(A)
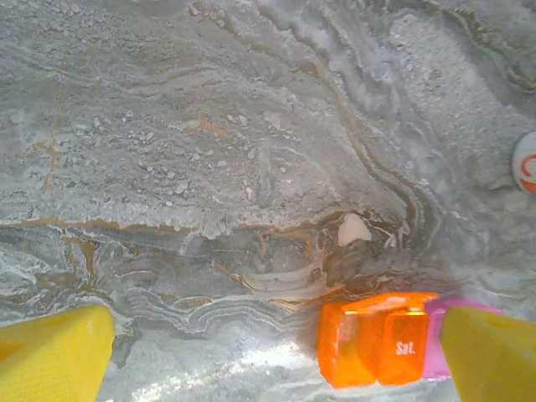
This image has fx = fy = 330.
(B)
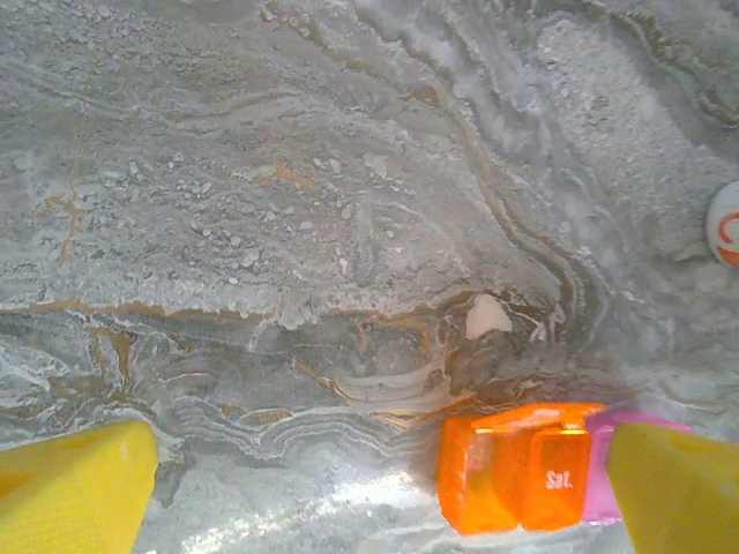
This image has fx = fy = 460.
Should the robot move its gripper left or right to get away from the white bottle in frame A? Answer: left
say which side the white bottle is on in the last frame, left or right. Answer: right
